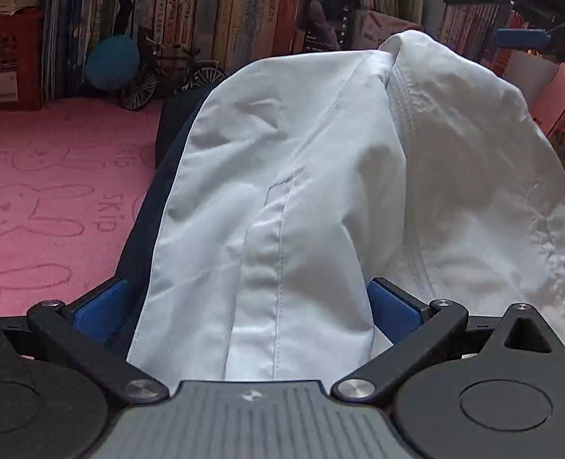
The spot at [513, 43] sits 24.3cm from the camera.
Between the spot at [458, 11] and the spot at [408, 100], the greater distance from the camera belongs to the spot at [458, 11].
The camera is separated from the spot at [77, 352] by 6.6cm.
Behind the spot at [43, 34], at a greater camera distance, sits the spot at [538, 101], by 21.0cm.
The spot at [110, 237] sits 22.7cm from the camera.
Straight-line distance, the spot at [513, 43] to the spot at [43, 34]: 53.0cm.
